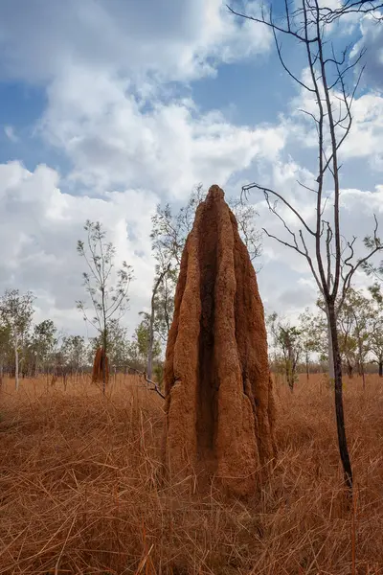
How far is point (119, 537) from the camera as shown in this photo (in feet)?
7.31

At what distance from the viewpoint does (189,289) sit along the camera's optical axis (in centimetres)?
385

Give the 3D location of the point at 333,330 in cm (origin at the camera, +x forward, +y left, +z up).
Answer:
(344, -112, -33)

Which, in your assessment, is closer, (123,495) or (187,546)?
(187,546)

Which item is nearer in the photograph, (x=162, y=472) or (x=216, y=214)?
(x=162, y=472)

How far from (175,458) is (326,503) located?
1151mm

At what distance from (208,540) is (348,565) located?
0.70 meters

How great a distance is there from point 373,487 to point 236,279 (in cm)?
206

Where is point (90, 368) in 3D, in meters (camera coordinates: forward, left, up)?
(35.22, 8.11, -6.49)

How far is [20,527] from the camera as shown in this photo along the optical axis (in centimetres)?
248

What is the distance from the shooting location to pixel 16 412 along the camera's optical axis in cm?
620

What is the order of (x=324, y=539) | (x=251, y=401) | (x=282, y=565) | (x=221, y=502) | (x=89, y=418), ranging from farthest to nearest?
(x=89, y=418) → (x=251, y=401) → (x=221, y=502) → (x=324, y=539) → (x=282, y=565)

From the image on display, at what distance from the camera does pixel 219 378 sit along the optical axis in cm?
363

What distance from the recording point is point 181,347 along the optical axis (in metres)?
3.67

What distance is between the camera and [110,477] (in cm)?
326

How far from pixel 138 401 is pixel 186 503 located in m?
2.64

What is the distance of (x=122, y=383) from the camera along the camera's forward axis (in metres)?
9.41

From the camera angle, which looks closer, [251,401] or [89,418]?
[251,401]

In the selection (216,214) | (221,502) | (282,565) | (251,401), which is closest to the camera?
(282,565)

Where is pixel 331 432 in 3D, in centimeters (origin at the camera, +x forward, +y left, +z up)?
(539, -172, -178)

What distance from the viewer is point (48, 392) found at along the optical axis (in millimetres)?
6988

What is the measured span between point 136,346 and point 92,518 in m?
29.7

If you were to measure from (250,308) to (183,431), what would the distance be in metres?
1.28
